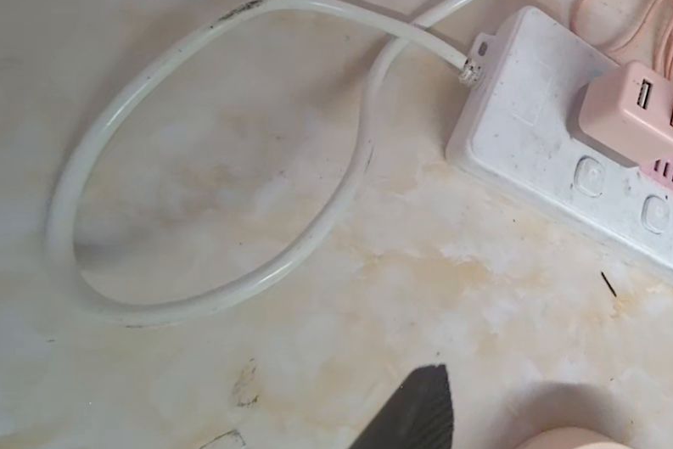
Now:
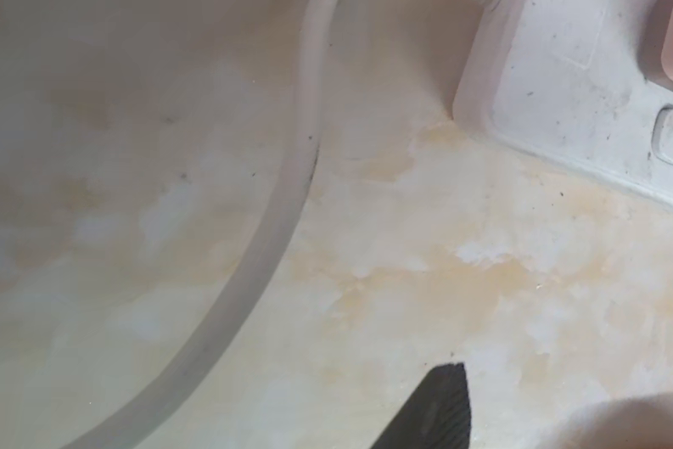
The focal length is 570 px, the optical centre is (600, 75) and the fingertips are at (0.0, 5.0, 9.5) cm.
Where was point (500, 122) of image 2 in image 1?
[476, 151]
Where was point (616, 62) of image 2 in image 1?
[552, 124]
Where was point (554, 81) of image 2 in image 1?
[512, 130]
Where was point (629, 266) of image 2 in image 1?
[560, 281]
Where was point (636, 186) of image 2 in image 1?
[563, 205]
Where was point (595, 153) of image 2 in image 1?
[535, 178]
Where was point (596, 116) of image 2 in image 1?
[537, 155]
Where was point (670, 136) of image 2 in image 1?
[585, 175]
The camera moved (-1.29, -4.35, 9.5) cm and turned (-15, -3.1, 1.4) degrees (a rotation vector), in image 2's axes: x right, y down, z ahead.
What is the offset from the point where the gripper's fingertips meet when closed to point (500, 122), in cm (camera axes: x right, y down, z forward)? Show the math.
Same point in image 1: (476, 151)
Lens distortion: small
Corrected for the turn = (476, 151) rotated by (15, 3.1, -1.4) degrees = (508, 3)
Shift in y = 3 − 122 = -119 px
Pixels from centre = 3 − 75 = -72 px
Depth = (focal length × move down − pixels from centre × move ahead) ÷ shift = (570 × (-4.35) − (-72) × 9.5) ÷ (-119) = (-2479.5 − (-684)) ÷ (-119) = -1795.5 ÷ (-119) = 15.1 cm
Right of the camera = (x − centre x) × depth ÷ focal length = (500 − 600) × 15.1 ÷ 570 = -2.6 cm
Down from the camera = (y − centre y) × depth ÷ focal length = (122 − 75) × 15.1 ÷ 570 = 1.2 cm
From the fingertips = (right, down, depth) − fingertips = (-2.6, 1.2, 15.1) − (0.0, 5.0, 9.5) = (-2.6, -3.8, 5.6) cm
Is that point where the fingertips would close? no
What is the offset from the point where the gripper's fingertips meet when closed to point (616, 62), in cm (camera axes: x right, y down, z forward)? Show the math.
Same point in image 1: (552, 124)
Lens distortion: small
Corrected for the turn = (552, 124) rotated by (15, 3.1, -1.4) degrees = (582, -26)
Shift in y = -26 − 62 = -88 px
Pixels from centre = -26 − 75 = -101 px
Depth = (focal length × move down − pixels from centre × move ahead) ÷ shift = (570 × (-4.35) − (-101) × 9.5) ÷ (-88) = (-2479.5 − (-959.5)) ÷ (-88) = -1520 ÷ (-88) = 17.3 cm
Right of the camera = (x − centre x) × depth ÷ focal length = (616 − 600) × 17.3 ÷ 570 = 0.5 cm
Down from the camera = (y − centre y) × depth ÷ focal length = (62 − 75) × 17.3 ÷ 570 = -0.4 cm
From the fingertips = (right, down, depth) − fingertips = (0.5, -0.4, 17.3) − (0.0, 5.0, 9.5) = (0.5, -5.4, 7.8) cm
Is that point where the fingertips would close? no
